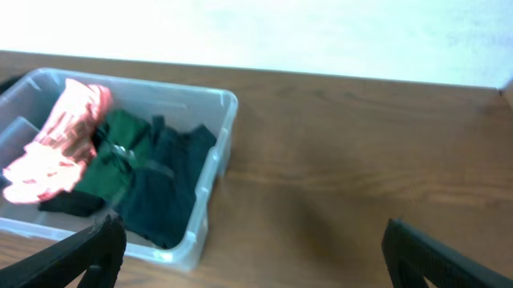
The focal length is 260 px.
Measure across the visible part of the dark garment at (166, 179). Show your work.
Actual size ≈ 19.3 cm
Edges: (142, 236), (187, 133)
Apparent size = sqrt((187 - 142)^2 + (236 - 133)^2) = 112 px
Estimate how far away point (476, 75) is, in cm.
62.6
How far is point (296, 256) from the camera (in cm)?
39.8
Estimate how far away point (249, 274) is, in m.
0.381
